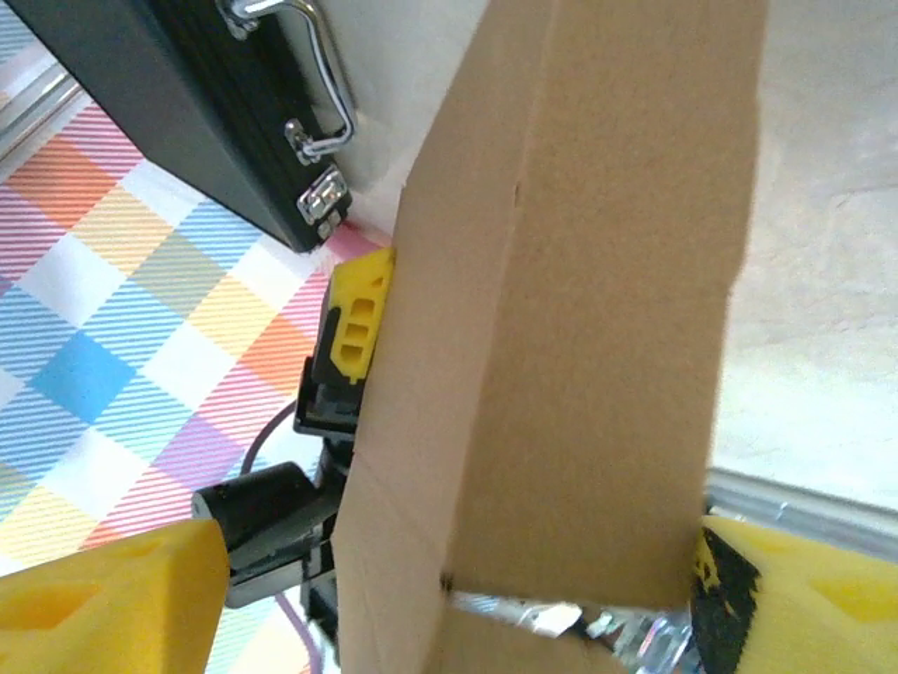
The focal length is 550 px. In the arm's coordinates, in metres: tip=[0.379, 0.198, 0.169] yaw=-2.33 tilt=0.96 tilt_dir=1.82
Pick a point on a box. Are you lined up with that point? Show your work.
Box: at (561, 309)
Going straight down, the gripper lands at: (451, 546)
Error right in the image: about -0.006 m, after correcting for the viewing angle (in raw pixels, the point is right of the landing spot)
Error up in the image: about 0.023 m
Image right, in the arm's axes = (cos(yaw), sin(yaw)) = (cos(-2.33), sin(-2.33)) = (-0.688, -0.725)
Image up, in the arm's axes = (-sin(yaw), cos(yaw)) = (0.725, -0.688)
Move = error right * image right + error up * image up = -0.006 * (-0.688, -0.725) + 0.023 * (0.725, -0.688) = (0.021, -0.011) m
New position = tip + move = (0.379, 0.198) + (0.021, -0.011) = (0.400, 0.187) m
Length of the move = sqrt(0.021^2 + (-0.011)^2) = 0.024 m
Lined up (within 0.02 m)? 0.024 >= 0.02, so no
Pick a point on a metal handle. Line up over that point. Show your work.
Metal handle: at (330, 77)
Going straight down, the gripper lands at: (451, 546)
Error right in the image: about -0.192 m
Error up in the image: about -0.129 m, after correcting for the viewing angle (in raw pixels, the point is above the landing spot)
Image right, in the arm's axes = (cos(yaw), sin(yaw)) = (cos(-2.33), sin(-2.33)) = (-0.688, -0.725)
Image up, in the arm's axes = (-sin(yaw), cos(yaw)) = (0.725, -0.688)
Move = error right * image right + error up * image up = -0.192 * (-0.688, -0.725) + (-0.129) * (0.725, -0.688) = (0.039, 0.228) m
New position = tip + move = (0.379, 0.198) + (0.039, 0.228) = (0.418, 0.426) m
Length of the move = sqrt(0.039^2 + 0.228^2) = 0.231 m
Already lined up (within 0.02 m)? 0.231 >= 0.02, so no
